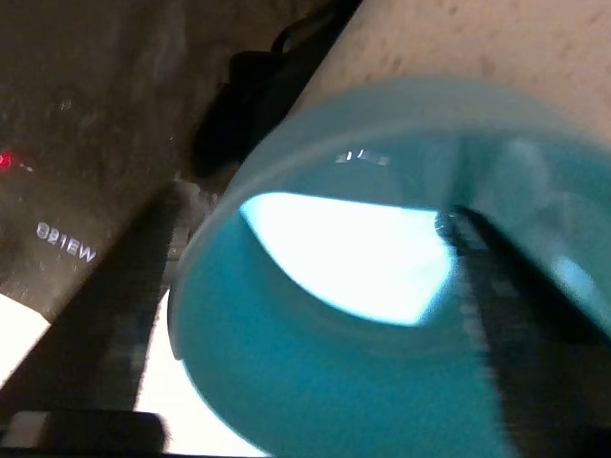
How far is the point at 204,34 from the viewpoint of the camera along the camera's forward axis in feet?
0.38

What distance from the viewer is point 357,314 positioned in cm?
15.6

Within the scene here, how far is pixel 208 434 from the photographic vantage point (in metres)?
0.22

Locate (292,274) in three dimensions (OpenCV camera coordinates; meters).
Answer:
(-0.005, 0.015, 0.148)

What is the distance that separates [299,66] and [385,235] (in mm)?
55

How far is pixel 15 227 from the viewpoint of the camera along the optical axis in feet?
0.51

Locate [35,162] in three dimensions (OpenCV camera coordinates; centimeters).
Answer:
(-8.7, -2.2, 13.9)

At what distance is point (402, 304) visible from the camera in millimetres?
155

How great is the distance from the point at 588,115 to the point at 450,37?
1.73 inches

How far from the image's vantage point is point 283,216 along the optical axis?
135 mm

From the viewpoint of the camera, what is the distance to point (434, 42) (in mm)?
119

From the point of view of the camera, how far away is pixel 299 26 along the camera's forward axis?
0.380ft

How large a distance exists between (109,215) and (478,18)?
0.410ft

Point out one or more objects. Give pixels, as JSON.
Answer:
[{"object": "teal bowl", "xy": [316, 374]}]
